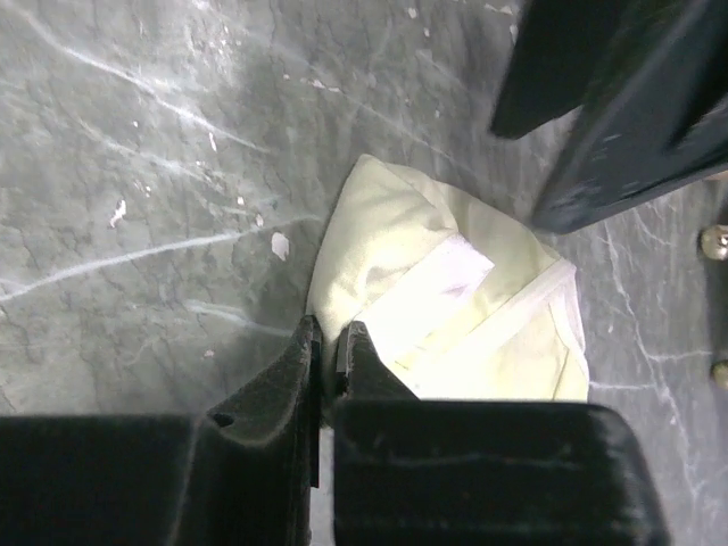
How far into the scene is the spot at pixel (x=704, y=115), counting from the camera? I need it in cm. A rough figure will do.
Approximately 11 cm

I'm wondering how far the spot at pixel (x=704, y=115) is from the spot at pixel (x=69, y=50). I need it in cm. A rough figure will do.
Approximately 14 cm

How far into the scene is the spot at pixel (x=69, y=50), counting from the camera? I need it in cm. A rough figure will do.
Approximately 11 cm

What's the depth of the spot at pixel (x=217, y=156) in this frame? I need it in cm. A rough figure will do.
Approximately 14 cm

